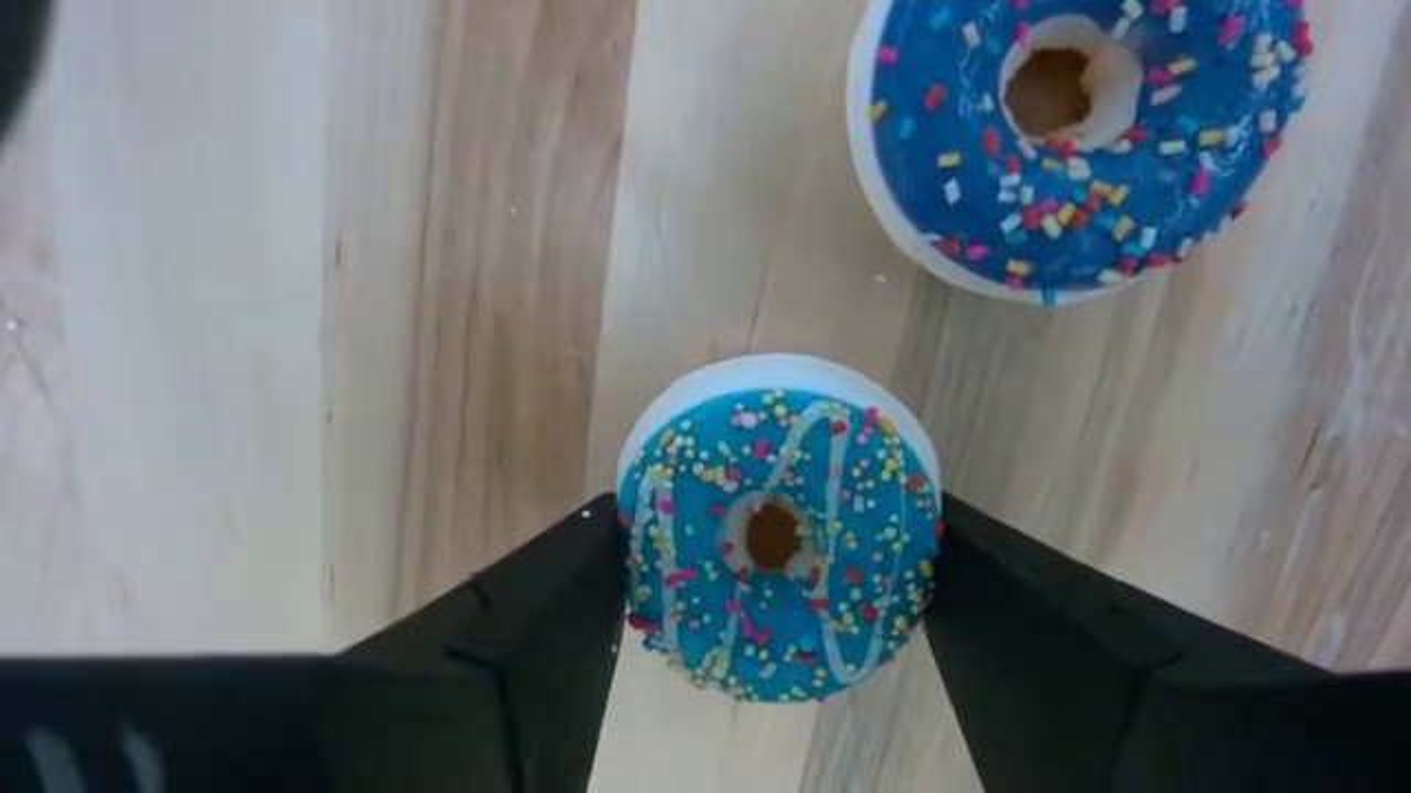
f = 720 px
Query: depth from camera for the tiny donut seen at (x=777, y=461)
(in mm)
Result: Around 85 mm
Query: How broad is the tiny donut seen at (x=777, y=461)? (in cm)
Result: Around 4 cm
